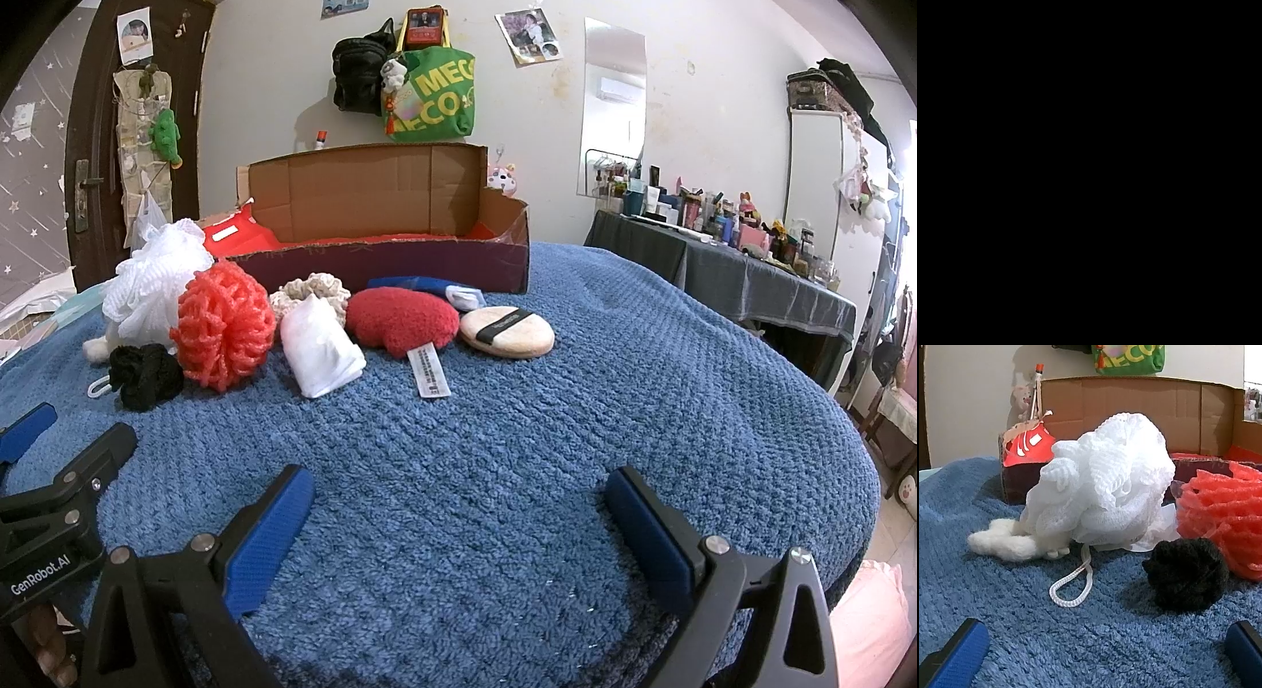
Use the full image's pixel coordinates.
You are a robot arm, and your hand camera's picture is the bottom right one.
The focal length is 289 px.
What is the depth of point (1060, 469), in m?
0.143
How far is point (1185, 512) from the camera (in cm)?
15.8
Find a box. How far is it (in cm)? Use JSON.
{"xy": [1193, 415], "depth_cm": 45.7}
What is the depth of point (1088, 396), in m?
0.436
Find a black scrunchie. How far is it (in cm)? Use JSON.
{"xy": [1185, 573], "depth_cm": 11.8}
